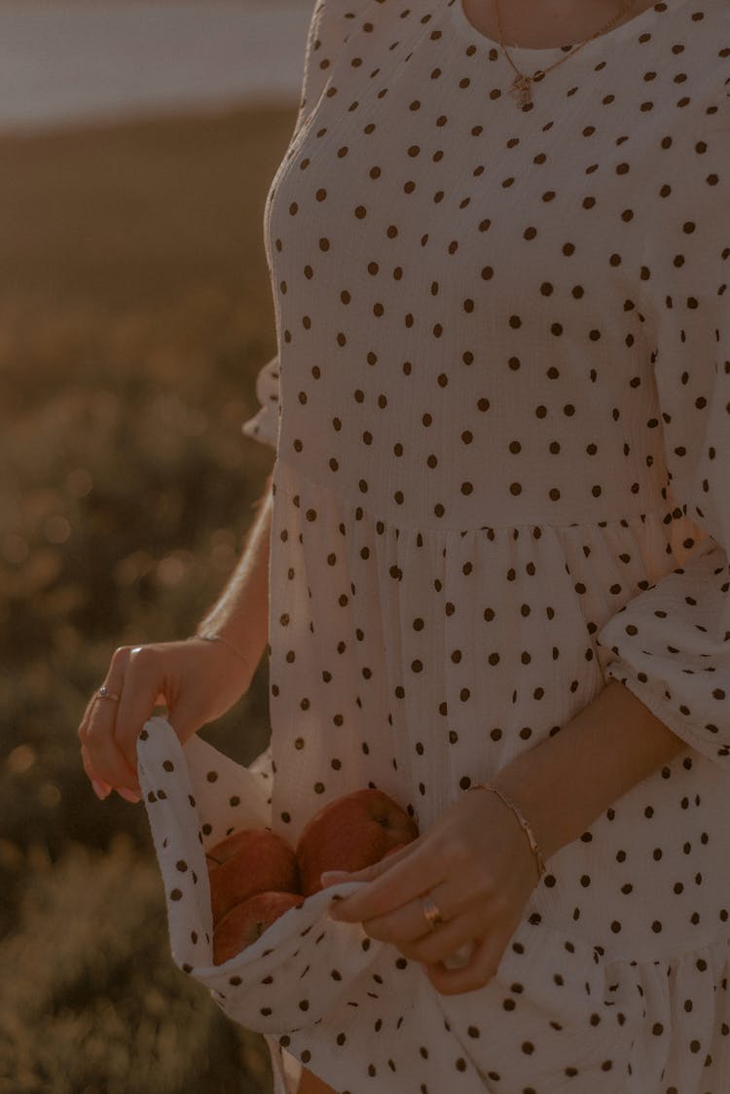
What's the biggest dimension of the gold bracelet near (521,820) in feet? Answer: 0.2 feet
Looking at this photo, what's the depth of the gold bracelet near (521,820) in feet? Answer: 3.9 feet
